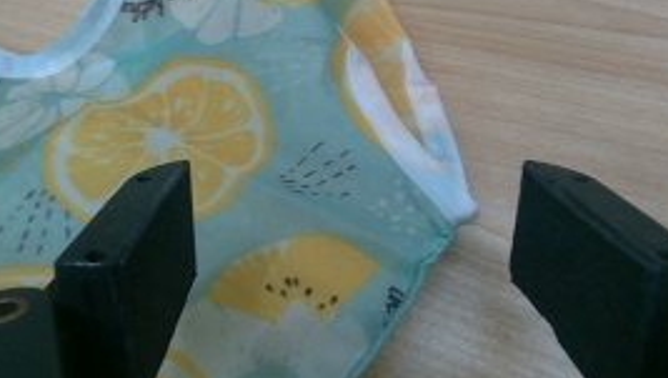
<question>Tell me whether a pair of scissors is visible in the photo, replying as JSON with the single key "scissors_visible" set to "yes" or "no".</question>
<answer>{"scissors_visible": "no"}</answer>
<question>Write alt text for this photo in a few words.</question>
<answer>Lemon-print fabric item on a wooden surface</answer>
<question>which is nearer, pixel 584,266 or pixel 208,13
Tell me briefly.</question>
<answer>Should be pixel 584,266.</answer>
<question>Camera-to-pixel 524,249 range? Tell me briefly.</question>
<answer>Approximately 96 mm.</answer>
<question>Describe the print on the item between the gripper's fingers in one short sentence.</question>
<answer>It has yellow citrus slices, pale flowers and small dark dashes on a light teal background.</answer>
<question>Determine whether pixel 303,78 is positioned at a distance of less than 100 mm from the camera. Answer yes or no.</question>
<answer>No</answer>
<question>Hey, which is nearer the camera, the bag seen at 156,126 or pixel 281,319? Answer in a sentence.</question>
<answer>It's pixel 281,319.</answer>
